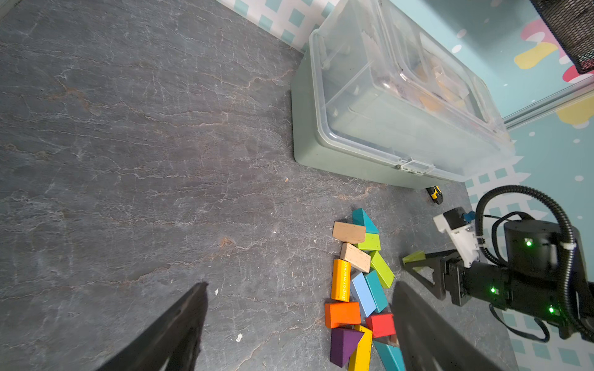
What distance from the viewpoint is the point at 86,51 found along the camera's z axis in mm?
281

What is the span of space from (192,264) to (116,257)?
7.7 cm

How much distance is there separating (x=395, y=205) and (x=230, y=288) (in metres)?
0.407

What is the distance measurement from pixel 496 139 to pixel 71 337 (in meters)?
0.635

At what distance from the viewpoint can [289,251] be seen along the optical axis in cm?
33.1

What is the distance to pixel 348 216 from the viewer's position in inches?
16.52

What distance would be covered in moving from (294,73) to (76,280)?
47.4 centimetres

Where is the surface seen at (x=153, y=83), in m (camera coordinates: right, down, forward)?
(-0.220, -0.137, 0.313)

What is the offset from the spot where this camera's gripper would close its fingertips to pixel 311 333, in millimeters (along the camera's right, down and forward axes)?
(18, 161, 210)

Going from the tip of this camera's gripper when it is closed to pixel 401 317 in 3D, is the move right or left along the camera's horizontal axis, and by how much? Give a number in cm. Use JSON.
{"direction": "right", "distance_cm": 4.3}

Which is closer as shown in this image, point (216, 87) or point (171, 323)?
point (171, 323)

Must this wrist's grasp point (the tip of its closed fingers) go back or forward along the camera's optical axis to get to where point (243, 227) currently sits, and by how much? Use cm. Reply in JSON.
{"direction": "forward", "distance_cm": 21.2}

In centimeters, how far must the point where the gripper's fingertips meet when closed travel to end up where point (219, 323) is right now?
21.9

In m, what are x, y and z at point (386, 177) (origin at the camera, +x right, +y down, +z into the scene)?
(0.189, -0.005, 0.452)

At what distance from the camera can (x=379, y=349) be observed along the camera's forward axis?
1.122ft

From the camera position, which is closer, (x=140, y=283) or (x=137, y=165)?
(x=140, y=283)

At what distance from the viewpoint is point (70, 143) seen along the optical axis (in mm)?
241

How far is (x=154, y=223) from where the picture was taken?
10.06 inches

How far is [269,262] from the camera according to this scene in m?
0.309

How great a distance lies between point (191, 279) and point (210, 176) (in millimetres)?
131

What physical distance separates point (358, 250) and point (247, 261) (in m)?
0.203

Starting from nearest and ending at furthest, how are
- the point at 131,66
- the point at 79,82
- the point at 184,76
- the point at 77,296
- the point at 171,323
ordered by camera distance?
the point at 171,323 → the point at 77,296 → the point at 79,82 → the point at 131,66 → the point at 184,76

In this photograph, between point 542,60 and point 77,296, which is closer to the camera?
point 77,296

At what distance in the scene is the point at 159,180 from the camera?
27.3cm

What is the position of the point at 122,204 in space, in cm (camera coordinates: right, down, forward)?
(-21.1, 2.7, 24.6)

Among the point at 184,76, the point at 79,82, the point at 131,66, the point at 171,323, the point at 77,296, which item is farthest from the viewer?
the point at 184,76

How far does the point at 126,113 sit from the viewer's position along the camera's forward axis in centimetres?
28.0
